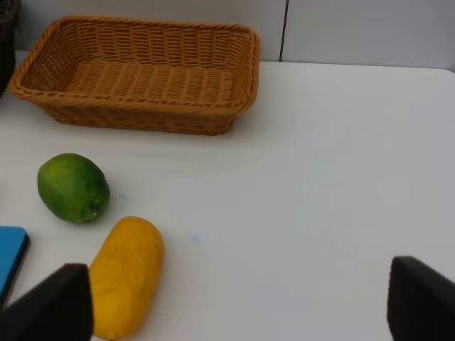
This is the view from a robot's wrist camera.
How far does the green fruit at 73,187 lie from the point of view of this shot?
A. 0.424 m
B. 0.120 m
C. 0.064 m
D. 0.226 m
A.
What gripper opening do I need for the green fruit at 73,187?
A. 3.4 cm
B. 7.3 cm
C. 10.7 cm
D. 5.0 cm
B.
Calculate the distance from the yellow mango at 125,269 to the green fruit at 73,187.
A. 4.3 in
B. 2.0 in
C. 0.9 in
A.
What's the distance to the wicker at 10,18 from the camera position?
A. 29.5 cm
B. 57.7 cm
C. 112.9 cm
B.
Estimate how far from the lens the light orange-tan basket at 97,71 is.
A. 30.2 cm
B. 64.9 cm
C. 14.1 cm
B.
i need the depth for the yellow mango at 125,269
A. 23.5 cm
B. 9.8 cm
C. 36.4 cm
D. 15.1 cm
C.
